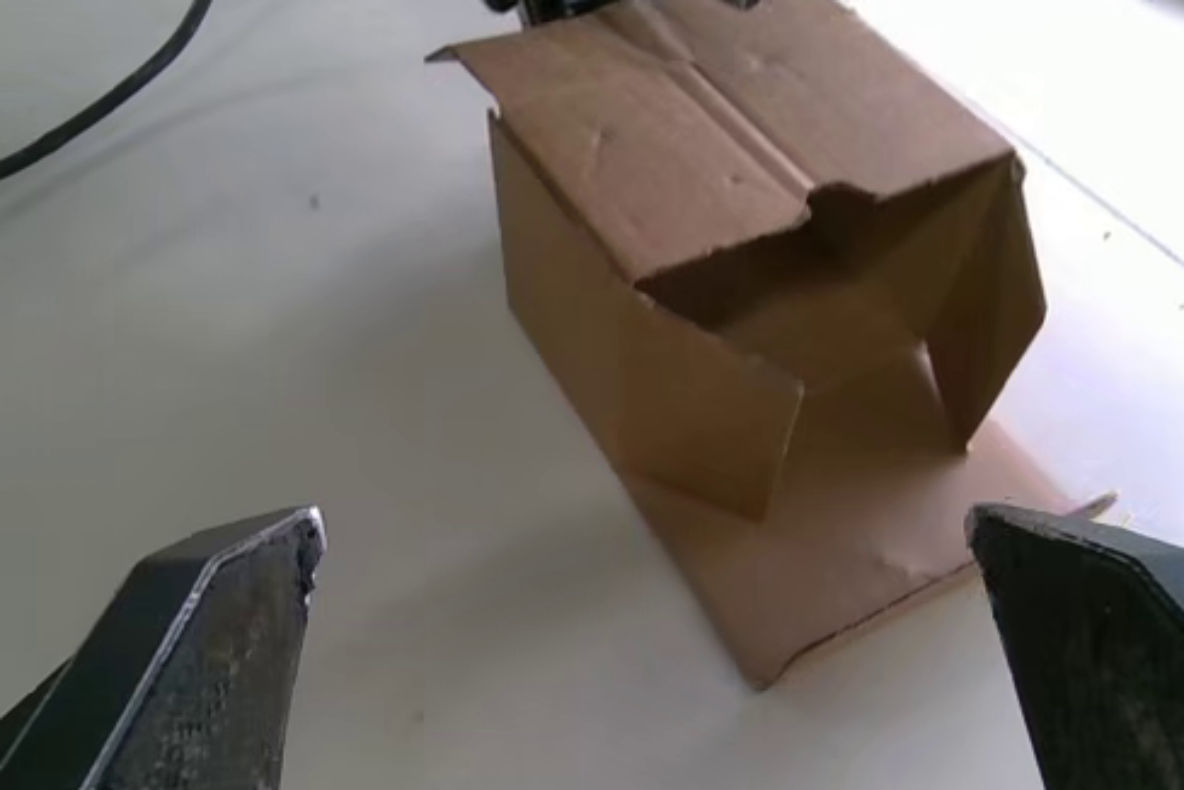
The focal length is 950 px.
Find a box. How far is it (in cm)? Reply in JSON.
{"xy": [732, 379], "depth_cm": 19.1}
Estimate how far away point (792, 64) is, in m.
0.230
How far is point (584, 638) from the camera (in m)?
0.210
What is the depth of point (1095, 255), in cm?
28.4
